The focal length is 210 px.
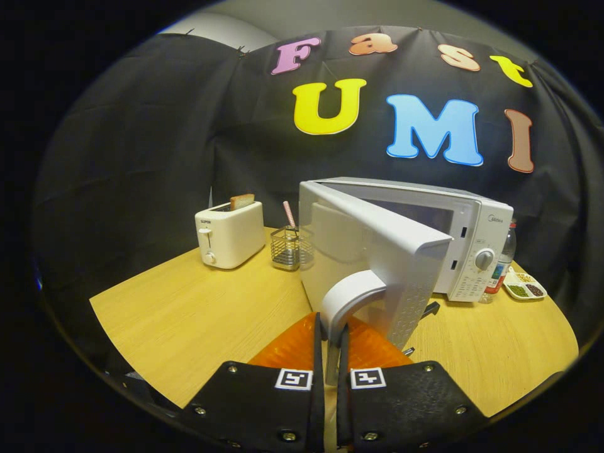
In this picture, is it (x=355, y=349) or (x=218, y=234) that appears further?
(x=218, y=234)

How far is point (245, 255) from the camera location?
0.554 m

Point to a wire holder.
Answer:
[292,246]

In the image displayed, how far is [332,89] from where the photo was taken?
64.4 cm

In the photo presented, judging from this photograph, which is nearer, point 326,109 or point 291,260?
point 291,260

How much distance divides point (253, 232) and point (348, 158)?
43.8cm

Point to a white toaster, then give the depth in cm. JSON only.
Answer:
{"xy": [230, 234], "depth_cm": 48.5}

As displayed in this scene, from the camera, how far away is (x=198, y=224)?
1.551ft

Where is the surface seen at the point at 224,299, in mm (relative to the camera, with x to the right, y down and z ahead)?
(-166, 169, 380)

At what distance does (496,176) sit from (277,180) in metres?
0.839

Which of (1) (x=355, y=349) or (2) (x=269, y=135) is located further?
(2) (x=269, y=135)

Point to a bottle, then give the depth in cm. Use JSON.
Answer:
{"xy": [503, 262], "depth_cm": 24.4}

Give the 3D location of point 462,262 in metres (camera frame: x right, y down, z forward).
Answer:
(0.279, 0.072, 0.278)

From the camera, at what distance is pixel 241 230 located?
52.8 centimetres

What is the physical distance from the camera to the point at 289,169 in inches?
31.50

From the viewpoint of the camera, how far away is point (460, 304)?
0.293m

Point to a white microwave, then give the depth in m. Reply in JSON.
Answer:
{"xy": [464, 239], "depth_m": 0.279}

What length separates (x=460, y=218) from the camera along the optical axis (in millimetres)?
275

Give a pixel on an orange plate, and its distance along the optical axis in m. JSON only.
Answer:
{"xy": [295, 349], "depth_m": 0.088}

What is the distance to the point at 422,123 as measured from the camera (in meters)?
0.525

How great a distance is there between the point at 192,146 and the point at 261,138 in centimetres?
33.7

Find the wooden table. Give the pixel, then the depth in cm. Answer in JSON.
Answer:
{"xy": [188, 314], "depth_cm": 32.4}

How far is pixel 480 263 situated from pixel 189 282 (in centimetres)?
62.3
